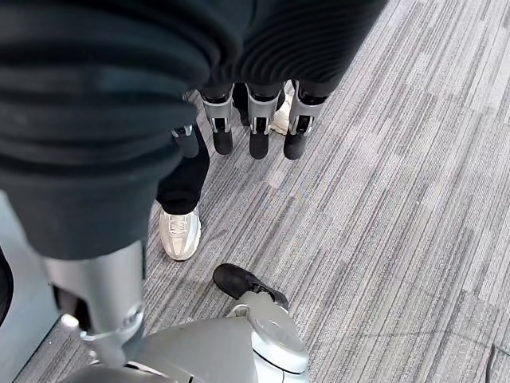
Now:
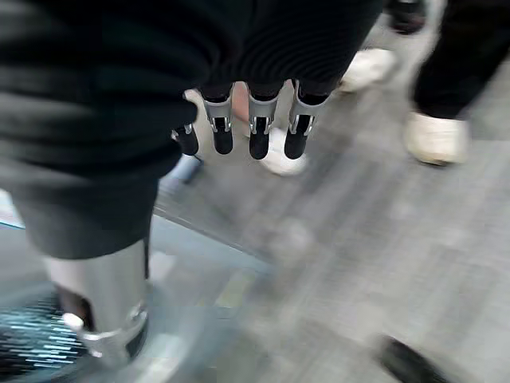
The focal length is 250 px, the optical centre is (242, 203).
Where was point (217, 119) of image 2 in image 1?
on the gripper
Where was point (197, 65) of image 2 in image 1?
on the gripper
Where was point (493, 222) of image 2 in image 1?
[337, 165]
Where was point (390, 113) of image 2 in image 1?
hidden
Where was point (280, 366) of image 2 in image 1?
[175, 316]
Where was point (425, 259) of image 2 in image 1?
[290, 200]
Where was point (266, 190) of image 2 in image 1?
hidden
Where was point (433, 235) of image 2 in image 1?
[296, 180]
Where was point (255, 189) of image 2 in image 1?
hidden
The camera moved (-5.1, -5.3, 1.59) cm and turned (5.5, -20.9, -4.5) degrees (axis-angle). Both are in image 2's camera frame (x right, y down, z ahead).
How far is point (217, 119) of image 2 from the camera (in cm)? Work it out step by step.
Match in image 1: it moves with the camera, so can't triangulate
Depth: about 16.2 cm
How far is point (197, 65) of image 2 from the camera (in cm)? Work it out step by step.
Match in image 1: it moves with the camera, so can't triangulate
Depth: about 6.1 cm
